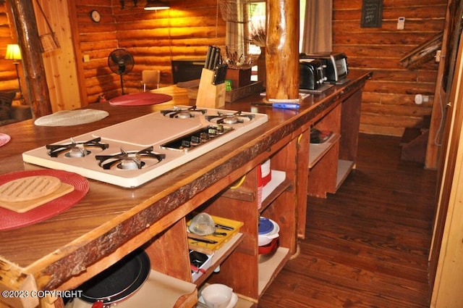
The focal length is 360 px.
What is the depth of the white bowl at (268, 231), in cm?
208.4
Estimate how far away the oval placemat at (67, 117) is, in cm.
185.5
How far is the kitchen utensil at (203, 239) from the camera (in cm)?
155.1
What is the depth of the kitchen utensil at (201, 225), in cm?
161.9
